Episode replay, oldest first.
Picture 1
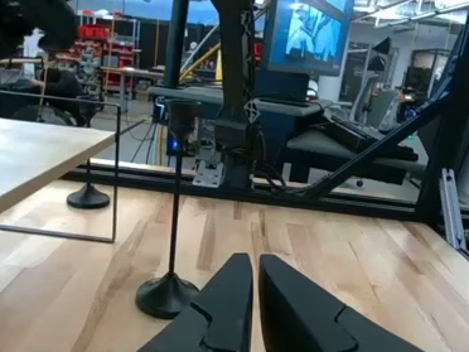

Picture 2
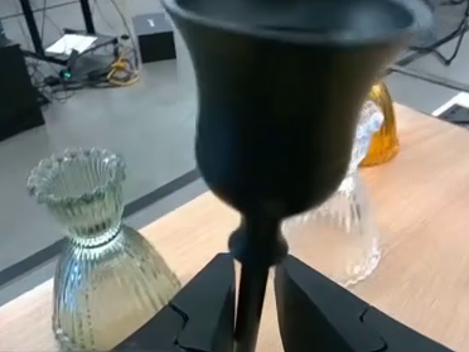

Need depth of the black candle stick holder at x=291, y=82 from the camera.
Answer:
The black candle stick holder at x=291, y=82 sits 2 inches from the camera.
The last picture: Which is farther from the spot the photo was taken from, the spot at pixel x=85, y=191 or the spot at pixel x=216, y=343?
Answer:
Of the spot at pixel x=85, y=191 and the spot at pixel x=216, y=343, the more distant from the viewpoint is the spot at pixel x=85, y=191.
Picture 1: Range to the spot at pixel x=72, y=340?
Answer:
Relative to the camera, the spot at pixel x=72, y=340 sits at a depth of 12 inches.
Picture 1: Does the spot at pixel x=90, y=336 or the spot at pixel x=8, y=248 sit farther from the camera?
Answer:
Out of the spot at pixel x=90, y=336 and the spot at pixel x=8, y=248, the one further from the camera is the spot at pixel x=8, y=248.
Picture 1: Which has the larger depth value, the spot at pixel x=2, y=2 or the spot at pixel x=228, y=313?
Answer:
Of the spot at pixel x=2, y=2 and the spot at pixel x=228, y=313, the one farther from the camera is the spot at pixel x=2, y=2.
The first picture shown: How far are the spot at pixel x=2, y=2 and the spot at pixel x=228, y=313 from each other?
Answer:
A straight line from the spot at pixel x=2, y=2 to the spot at pixel x=228, y=313 would be 12 inches long.
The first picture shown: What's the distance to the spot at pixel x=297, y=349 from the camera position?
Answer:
The range from the camera to the spot at pixel x=297, y=349 is 3 inches.
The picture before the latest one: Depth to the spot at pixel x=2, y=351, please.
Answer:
The spot at pixel x=2, y=351 has a depth from the camera of 11 inches.
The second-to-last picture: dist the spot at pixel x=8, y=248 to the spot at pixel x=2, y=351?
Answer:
distance from the spot at pixel x=8, y=248 to the spot at pixel x=2, y=351 is roughly 6 inches
